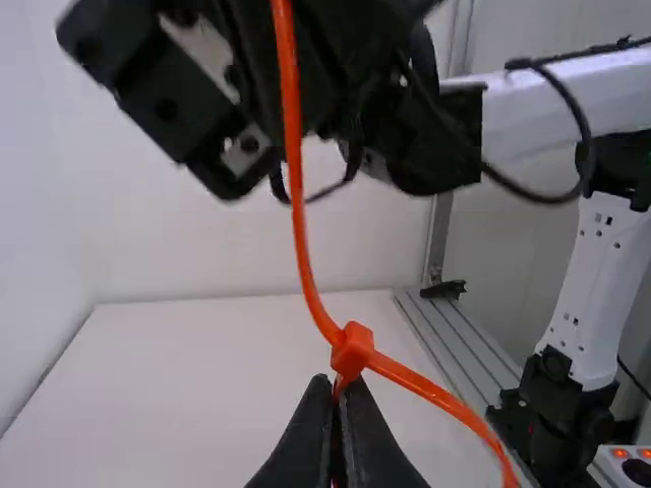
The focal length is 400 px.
camera-to-pixel <322, 433> distance (cm): 7
camera-to-pixel <399, 301> distance (cm): 92
depth to pixel <126, 191> (cm): 81
est. distance pixel <35, 78> to pixel <399, 301> (cm): 83
straight-line distance pixel <201, 72> to pixel <322, 433> (cm): 11
